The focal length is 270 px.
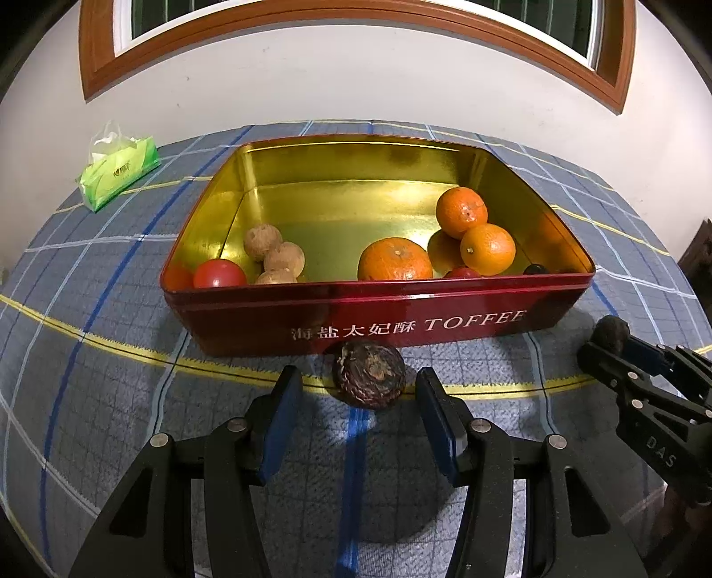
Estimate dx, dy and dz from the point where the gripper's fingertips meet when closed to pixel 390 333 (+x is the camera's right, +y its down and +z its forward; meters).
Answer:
(0.015, -0.020, -0.005)

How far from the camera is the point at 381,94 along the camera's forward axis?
0.47 metres

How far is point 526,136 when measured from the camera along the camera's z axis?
512 mm

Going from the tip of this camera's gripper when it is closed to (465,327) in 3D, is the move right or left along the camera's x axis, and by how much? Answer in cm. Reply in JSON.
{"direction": "right", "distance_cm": 5.5}

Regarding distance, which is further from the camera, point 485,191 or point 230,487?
point 485,191

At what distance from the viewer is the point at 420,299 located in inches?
4.26

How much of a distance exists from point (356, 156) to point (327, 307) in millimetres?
178

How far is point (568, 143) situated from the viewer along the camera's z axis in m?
0.50

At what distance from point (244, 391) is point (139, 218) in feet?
0.80

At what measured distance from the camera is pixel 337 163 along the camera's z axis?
0.23 meters

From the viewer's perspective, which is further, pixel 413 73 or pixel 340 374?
pixel 413 73

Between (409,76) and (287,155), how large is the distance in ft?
1.47

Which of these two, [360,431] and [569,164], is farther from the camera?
[569,164]

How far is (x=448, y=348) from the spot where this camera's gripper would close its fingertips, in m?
0.05

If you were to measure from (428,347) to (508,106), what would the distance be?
26.41 inches

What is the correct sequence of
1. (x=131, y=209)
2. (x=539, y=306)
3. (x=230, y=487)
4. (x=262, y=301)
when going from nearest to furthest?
(x=230, y=487)
(x=262, y=301)
(x=539, y=306)
(x=131, y=209)

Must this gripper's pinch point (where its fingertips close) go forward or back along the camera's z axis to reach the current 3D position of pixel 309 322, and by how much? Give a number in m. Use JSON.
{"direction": "back", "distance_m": 0.018}

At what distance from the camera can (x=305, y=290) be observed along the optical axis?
98 millimetres

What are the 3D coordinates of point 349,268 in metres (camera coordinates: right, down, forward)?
(-0.006, -0.021, 0.174)

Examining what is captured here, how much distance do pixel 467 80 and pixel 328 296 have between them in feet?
2.10

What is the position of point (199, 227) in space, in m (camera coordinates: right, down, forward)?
(-0.093, -0.043, 0.137)

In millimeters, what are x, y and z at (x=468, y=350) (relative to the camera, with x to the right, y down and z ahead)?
(60, 27, 140)

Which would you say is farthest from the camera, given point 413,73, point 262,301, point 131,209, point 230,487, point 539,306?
point 413,73

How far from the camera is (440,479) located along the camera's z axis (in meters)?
0.10

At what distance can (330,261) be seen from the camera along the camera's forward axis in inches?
6.95

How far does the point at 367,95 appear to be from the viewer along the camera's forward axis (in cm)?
46.7

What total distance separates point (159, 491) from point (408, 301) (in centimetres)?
10.7
